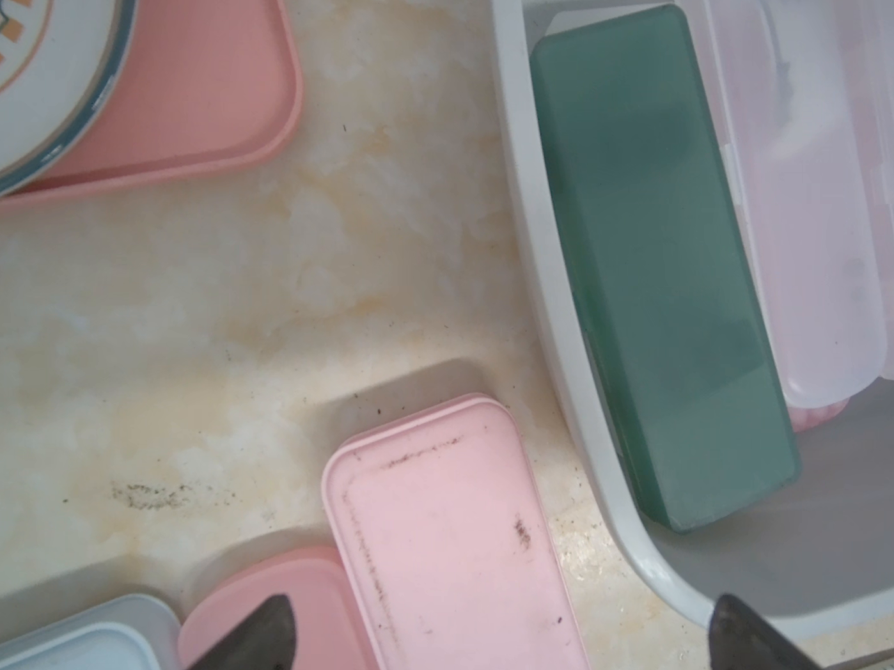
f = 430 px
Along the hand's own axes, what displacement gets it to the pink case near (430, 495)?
Left by 2.5 cm; down by 4.4 cm; forward by 7.9 cm.
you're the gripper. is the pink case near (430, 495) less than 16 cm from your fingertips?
Yes.
